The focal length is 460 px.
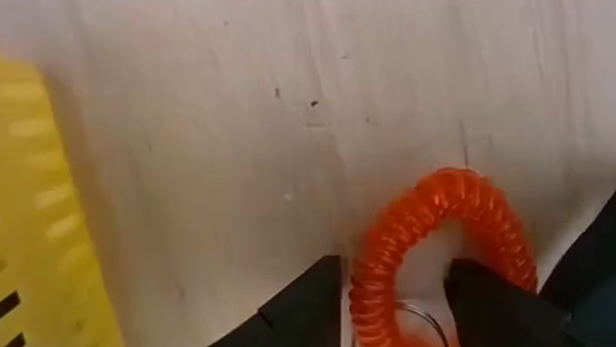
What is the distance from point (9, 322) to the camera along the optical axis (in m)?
0.082

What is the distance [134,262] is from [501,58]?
0.306 feet

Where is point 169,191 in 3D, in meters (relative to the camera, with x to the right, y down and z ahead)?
(-0.031, 0.004, 0.105)

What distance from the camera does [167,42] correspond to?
0.321 ft

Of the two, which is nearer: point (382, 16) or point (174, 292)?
point (382, 16)

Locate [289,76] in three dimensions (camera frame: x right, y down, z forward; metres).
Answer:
(-0.003, -0.020, 0.096)

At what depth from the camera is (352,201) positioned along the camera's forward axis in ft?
0.325

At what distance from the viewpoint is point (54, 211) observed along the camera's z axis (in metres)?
0.099

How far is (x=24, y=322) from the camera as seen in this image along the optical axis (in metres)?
0.085

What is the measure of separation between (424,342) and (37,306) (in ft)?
0.267

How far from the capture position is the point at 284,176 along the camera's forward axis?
10.0cm

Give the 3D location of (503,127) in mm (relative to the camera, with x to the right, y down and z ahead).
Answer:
(40, -10, 91)

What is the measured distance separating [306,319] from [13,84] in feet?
0.241

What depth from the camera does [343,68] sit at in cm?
9.3

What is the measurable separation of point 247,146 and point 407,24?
0.136 ft

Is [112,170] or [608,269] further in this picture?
[112,170]

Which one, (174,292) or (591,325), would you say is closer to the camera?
(591,325)

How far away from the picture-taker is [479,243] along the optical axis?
0.315ft

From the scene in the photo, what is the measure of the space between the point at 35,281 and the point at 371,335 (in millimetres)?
67

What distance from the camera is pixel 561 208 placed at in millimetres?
93
